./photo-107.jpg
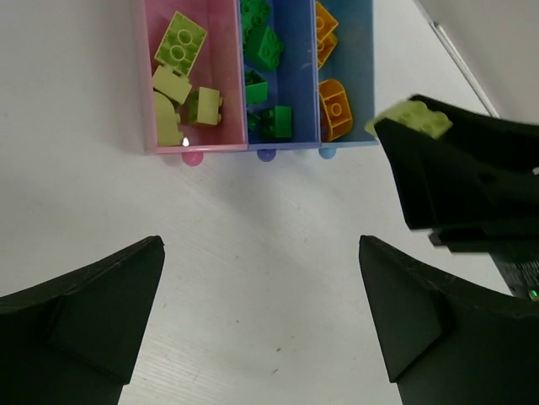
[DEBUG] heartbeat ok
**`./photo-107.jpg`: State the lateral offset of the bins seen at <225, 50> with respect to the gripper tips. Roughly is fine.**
left by 3 centimeters

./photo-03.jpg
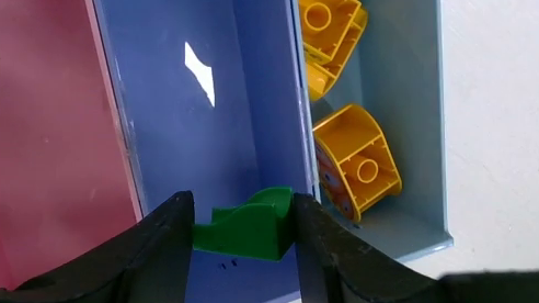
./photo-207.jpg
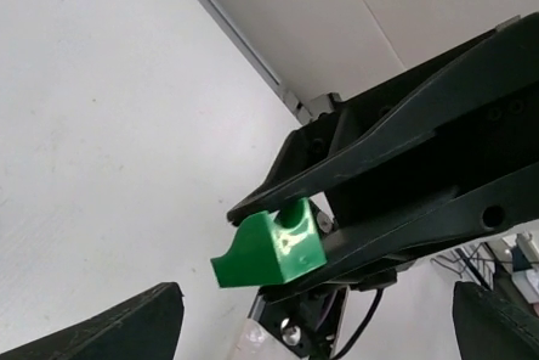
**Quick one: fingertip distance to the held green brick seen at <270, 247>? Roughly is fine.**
roughly 3 centimeters

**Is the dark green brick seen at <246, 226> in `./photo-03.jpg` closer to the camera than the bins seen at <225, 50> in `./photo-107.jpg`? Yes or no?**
yes

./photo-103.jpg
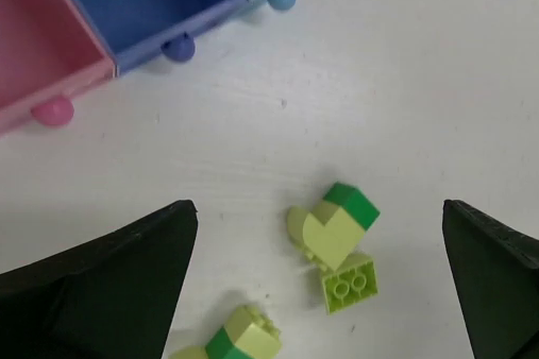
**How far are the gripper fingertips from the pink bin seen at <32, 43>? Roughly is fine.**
roughly 20 centimeters

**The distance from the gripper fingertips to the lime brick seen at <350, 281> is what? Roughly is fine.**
roughly 19 centimeters

